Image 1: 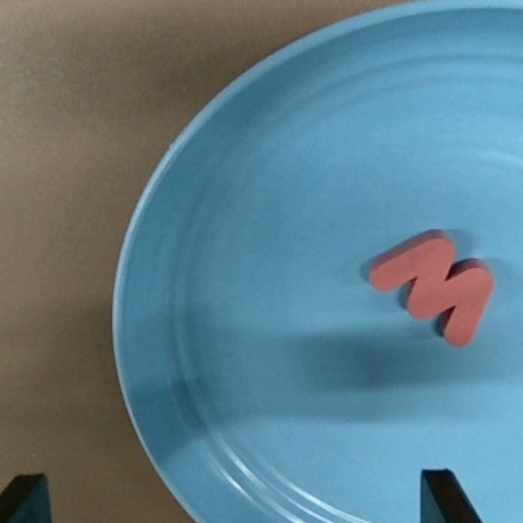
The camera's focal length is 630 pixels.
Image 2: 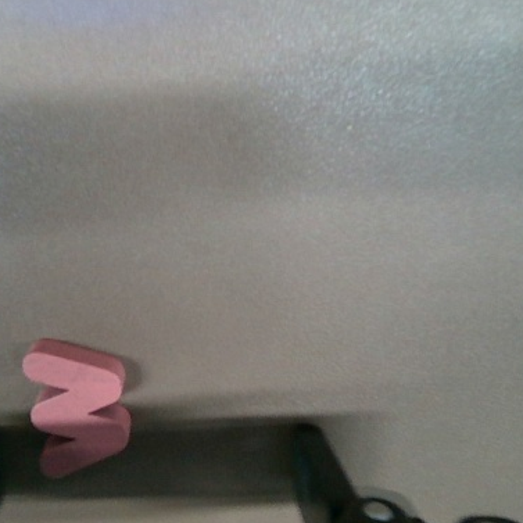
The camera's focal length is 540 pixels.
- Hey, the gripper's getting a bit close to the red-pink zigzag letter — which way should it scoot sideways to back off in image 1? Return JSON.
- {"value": "left"}
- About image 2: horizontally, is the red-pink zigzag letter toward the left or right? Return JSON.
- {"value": "left"}
